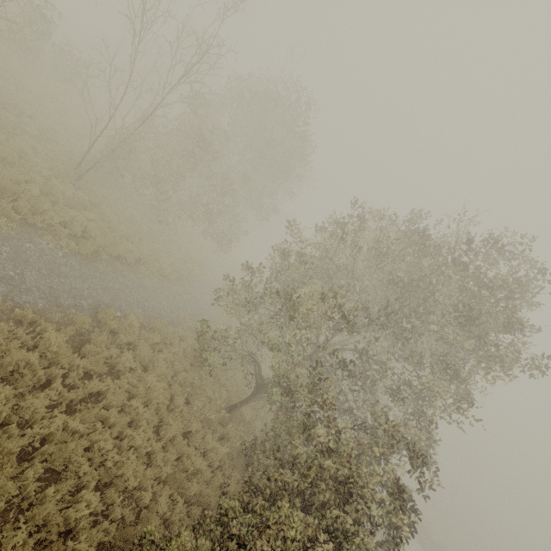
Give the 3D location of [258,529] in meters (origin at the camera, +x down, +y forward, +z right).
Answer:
(4.80, 5.20, -0.32)

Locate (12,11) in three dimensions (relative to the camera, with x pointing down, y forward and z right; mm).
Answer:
(-19156, 20000, -19094)

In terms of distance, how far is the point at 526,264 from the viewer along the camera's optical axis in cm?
814

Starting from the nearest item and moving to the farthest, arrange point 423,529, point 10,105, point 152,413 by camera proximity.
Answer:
point 152,413, point 10,105, point 423,529

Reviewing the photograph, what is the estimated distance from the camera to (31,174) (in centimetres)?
1066

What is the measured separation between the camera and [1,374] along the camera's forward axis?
18.9ft

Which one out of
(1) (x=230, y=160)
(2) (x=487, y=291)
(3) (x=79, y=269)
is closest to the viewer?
(2) (x=487, y=291)

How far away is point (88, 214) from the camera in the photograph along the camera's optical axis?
481 inches

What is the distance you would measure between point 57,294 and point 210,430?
7568 mm

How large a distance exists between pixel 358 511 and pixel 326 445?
6.22 ft

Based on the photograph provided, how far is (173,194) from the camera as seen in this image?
1962 cm

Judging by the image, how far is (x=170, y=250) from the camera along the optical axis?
18.9 meters

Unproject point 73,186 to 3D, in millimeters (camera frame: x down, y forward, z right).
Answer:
(-4407, 13625, -9985)

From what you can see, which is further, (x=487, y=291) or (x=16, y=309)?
(x=487, y=291)

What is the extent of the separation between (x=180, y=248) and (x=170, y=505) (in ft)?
55.4

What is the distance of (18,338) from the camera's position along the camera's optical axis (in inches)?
270

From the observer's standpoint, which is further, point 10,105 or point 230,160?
point 230,160

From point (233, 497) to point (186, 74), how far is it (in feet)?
52.7

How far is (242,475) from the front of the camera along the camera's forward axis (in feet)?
35.8

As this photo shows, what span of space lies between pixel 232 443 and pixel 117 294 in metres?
7.70

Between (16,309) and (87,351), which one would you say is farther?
(87,351)
